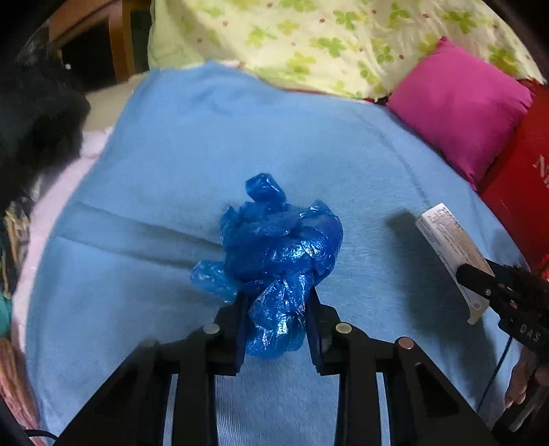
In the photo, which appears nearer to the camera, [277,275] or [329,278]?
[277,275]

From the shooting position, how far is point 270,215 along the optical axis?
0.354ft

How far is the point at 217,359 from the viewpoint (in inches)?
2.51

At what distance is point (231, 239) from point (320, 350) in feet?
0.221

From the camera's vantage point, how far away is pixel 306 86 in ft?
1.652

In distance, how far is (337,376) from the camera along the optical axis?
124mm

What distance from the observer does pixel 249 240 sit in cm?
10.0

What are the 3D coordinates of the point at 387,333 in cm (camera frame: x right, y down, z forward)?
(9.4, 8.1, 14.2)

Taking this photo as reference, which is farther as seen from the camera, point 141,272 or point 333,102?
point 333,102

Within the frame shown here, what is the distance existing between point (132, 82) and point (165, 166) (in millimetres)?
472

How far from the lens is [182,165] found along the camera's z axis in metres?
0.244

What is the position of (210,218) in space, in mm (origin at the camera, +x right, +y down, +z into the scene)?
(-62, -17, 199)

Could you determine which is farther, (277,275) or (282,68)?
(282,68)

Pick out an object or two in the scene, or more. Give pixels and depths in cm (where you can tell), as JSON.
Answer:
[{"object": "pink pillow", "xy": [460, 110]}, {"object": "blue blanket", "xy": [240, 144], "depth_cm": 27.8}, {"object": "crumpled blue plastic bag", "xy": [281, 254], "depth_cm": 9.6}, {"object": "red box", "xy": [518, 178]}, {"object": "clover-print quilt", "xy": [326, 45]}]

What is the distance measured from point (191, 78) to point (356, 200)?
0.419m

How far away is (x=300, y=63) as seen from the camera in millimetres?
498

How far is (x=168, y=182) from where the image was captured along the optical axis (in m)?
0.226

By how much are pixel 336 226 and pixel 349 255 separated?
0.079 m
